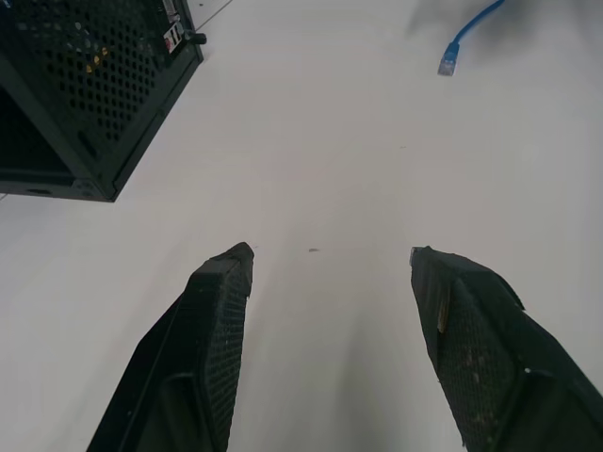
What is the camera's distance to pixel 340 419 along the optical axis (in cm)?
14.4

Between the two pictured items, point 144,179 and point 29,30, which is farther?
point 144,179

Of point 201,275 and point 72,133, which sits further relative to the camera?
point 72,133

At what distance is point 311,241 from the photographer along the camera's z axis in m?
0.209

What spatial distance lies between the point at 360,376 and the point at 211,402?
0.103m

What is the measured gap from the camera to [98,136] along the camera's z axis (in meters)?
0.220

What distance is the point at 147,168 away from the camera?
26.5 centimetres

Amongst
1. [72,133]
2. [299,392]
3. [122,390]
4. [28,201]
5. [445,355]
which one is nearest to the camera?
[122,390]

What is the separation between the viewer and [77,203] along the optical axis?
0.248 m

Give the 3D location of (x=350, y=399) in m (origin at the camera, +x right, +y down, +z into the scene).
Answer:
(0.020, 0.069, 0.148)

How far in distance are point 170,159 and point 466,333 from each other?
0.245m

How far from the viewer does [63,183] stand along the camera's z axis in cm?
23.4

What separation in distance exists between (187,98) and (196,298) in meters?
0.281

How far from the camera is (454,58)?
0.967 ft

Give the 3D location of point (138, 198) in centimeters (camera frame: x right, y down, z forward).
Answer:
(-10.8, -2.0, 24.8)

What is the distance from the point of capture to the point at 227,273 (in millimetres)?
77

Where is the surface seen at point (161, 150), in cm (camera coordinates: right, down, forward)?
(-10.3, -5.8, 27.6)

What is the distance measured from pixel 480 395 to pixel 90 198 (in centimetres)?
24.9

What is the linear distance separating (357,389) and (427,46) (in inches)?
11.59

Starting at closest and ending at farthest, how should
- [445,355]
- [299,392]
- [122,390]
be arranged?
[122,390] → [445,355] → [299,392]

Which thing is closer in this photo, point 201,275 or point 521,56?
point 201,275

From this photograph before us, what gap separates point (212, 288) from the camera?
0.073 meters

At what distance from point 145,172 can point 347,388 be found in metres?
0.200
